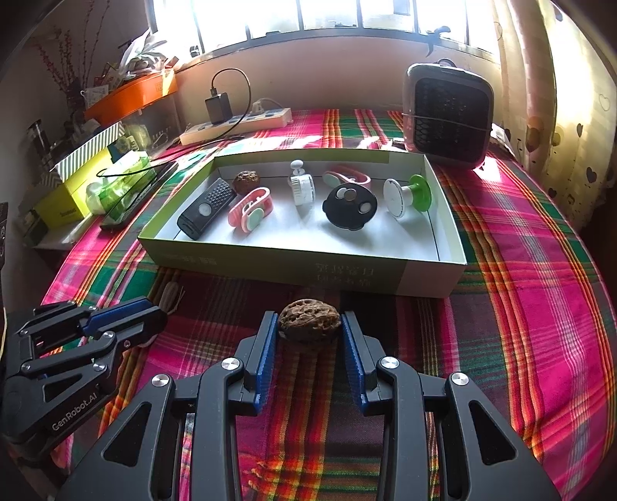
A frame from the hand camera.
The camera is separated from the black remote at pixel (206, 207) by 20 centimeters.
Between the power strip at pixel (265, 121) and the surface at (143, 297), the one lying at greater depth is the power strip at pixel (265, 121).
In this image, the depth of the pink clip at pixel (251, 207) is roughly 20 centimeters.
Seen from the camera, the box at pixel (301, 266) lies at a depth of 14 centimeters.
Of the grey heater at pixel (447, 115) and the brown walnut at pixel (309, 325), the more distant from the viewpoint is the grey heater.
